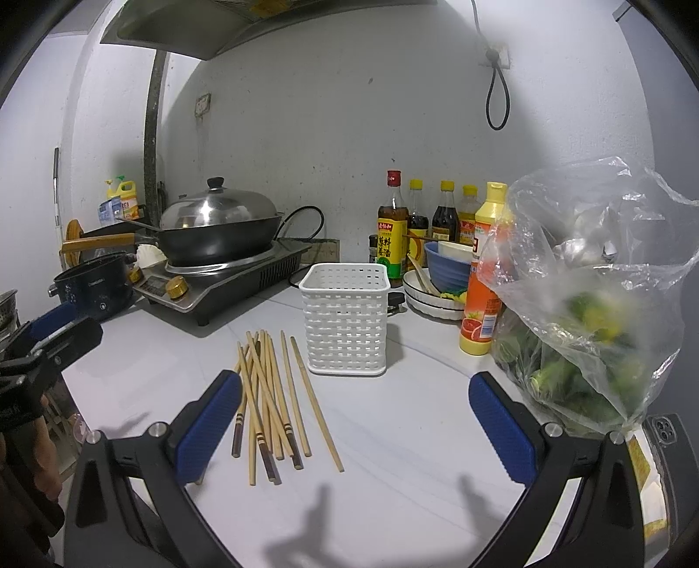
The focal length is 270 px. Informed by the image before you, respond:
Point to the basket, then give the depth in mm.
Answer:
(346, 319), 297 mm

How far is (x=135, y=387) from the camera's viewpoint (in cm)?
26.3

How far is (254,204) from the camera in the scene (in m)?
0.52

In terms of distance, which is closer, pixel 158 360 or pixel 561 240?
pixel 561 240

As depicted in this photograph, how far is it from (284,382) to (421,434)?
0.574 ft

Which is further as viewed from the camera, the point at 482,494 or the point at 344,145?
the point at 344,145

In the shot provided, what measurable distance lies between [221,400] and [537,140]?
0.76 meters

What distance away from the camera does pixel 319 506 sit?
0.538ft

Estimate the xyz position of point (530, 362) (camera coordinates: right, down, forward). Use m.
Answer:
(0.210, 0.083, 0.261)

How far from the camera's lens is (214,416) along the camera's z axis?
3.18 inches

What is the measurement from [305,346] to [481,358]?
0.863 feet

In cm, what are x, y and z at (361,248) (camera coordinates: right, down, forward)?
(2.3, -12.4, 74.7)

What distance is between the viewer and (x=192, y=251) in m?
0.45

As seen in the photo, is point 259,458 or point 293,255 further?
point 293,255

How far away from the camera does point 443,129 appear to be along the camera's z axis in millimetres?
553

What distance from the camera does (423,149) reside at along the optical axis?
0.59 meters

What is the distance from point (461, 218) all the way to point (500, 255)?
14.58 inches

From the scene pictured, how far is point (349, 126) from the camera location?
632 mm
